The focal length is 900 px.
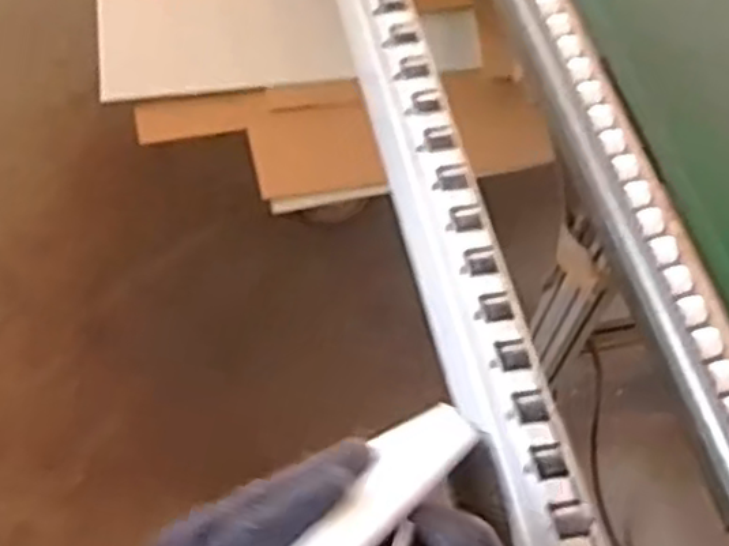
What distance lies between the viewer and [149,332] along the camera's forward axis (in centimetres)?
184.4

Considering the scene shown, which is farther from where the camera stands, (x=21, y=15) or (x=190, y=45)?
(x=21, y=15)

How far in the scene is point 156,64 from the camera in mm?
1814

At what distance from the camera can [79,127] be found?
200.7 centimetres

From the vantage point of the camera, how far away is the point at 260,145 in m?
1.74

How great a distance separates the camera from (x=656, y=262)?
3.226 ft

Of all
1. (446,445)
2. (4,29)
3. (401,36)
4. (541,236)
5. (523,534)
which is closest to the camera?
(446,445)

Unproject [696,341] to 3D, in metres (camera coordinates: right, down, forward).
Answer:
(0.319, 0.070, 0.929)

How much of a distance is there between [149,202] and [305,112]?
42.3 cm

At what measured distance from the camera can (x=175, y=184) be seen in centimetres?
191.3

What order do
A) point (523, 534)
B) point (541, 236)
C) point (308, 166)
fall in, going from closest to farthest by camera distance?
1. point (523, 534)
2. point (541, 236)
3. point (308, 166)

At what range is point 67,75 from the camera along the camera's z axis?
6.738ft

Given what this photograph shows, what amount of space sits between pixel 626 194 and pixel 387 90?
280 millimetres

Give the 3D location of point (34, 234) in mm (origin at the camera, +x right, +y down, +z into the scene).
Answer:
(-739, -87, 1940)

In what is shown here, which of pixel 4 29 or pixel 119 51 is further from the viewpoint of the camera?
pixel 4 29

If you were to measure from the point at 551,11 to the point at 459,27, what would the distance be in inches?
38.25

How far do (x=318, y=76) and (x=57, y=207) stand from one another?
25.78 inches

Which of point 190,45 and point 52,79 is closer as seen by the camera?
point 190,45

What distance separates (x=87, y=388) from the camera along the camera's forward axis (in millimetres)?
1790

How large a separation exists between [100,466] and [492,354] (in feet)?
3.89

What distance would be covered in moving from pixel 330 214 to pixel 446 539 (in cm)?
158.3

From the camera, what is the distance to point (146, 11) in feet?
6.04

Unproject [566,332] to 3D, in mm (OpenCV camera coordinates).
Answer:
(278, 89, 1321)
